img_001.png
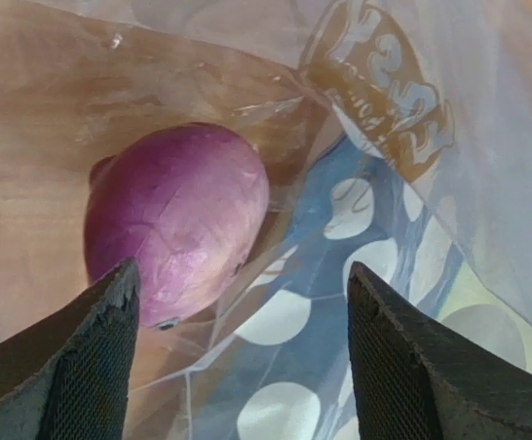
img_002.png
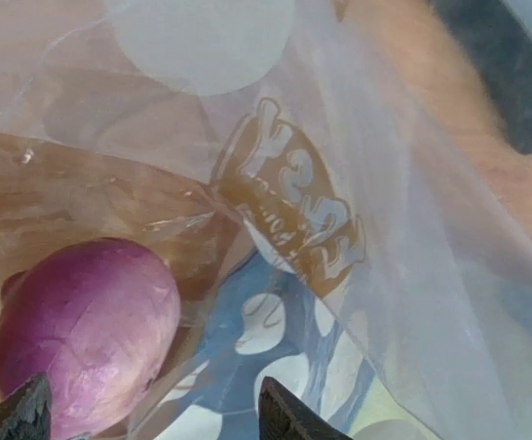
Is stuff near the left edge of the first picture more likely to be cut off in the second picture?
yes
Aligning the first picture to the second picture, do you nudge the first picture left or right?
left
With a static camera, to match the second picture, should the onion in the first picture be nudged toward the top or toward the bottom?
toward the bottom
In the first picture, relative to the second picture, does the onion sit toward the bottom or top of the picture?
top
